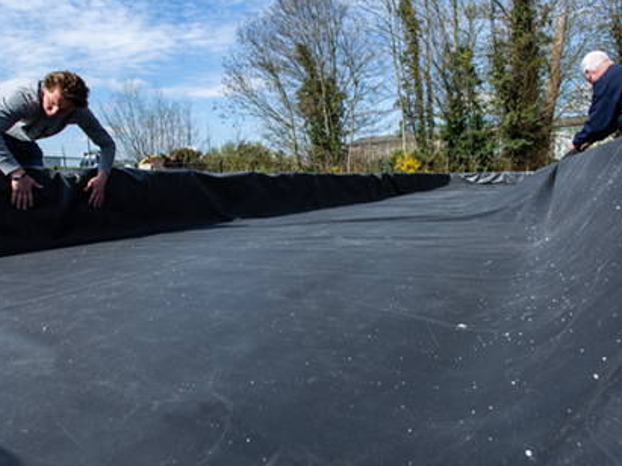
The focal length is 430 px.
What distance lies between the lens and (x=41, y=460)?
502mm

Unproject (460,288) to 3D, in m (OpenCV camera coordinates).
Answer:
(0.38, 0.14, 1.08)

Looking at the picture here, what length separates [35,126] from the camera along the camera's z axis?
6.73 ft

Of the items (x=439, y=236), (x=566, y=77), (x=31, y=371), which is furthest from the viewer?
(x=566, y=77)

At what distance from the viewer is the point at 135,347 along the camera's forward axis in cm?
81

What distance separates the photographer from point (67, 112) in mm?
1984

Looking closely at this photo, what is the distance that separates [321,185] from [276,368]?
3.58 metres

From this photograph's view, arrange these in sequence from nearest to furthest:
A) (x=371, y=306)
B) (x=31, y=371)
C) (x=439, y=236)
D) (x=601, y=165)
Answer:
(x=31, y=371) < (x=371, y=306) < (x=601, y=165) < (x=439, y=236)

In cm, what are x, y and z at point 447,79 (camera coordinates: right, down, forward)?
(306, -343, 949)

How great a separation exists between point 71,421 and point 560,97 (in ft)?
34.4

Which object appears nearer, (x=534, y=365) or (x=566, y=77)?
(x=534, y=365)

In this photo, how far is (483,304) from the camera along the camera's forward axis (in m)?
0.96

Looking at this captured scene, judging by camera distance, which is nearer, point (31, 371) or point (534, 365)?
point (534, 365)

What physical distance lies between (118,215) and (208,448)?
2241 millimetres

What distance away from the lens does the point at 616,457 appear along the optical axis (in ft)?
1.22

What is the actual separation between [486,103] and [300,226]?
799 centimetres

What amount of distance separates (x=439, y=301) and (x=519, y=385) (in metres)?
0.42

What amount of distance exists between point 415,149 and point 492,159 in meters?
1.96

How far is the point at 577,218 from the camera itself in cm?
129

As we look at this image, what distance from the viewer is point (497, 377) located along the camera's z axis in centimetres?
62

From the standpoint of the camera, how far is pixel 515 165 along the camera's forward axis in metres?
8.91

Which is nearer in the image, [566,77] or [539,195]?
[539,195]

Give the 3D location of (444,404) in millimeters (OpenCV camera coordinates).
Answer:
(181, 233, 571)
